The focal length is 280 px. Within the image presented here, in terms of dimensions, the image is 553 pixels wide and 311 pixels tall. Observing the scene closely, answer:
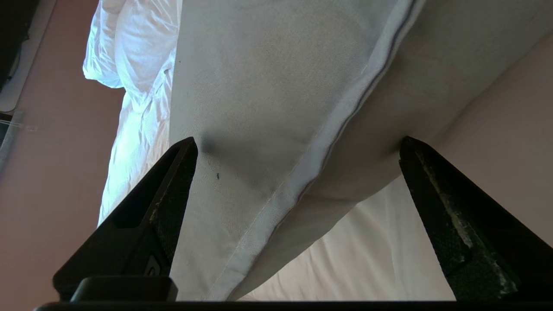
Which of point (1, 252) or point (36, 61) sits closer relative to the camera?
point (1, 252)

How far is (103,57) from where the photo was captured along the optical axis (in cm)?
133.1

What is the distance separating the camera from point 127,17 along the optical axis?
3.082 feet

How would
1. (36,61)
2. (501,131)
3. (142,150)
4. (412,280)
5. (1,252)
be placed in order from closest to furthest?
(501,131), (412,280), (142,150), (1,252), (36,61)

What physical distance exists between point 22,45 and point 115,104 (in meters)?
0.694

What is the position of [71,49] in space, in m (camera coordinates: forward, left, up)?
(2.218, 1.675, 0.867)

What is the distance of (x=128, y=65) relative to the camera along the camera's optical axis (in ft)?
3.416

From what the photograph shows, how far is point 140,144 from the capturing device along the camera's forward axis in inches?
42.78

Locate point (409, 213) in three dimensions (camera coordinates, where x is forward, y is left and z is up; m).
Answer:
(0.228, -0.107, -0.046)

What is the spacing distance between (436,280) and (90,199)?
2.426 metres

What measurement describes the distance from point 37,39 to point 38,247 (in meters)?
1.527

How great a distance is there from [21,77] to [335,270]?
2.612 metres

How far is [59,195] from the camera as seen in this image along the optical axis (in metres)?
1.951

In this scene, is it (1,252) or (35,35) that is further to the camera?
(35,35)

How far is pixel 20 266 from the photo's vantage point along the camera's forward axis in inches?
68.70

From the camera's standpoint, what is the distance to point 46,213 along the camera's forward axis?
6.177 feet

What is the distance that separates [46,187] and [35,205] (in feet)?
0.447

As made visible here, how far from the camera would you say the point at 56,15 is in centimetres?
220.1

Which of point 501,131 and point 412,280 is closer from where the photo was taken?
point 501,131

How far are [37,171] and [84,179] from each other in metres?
0.279

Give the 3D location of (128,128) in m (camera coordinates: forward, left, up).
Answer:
(1.318, 0.719, 0.135)

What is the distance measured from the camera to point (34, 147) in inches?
75.73

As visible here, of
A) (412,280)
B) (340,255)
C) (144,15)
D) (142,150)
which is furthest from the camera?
(142,150)
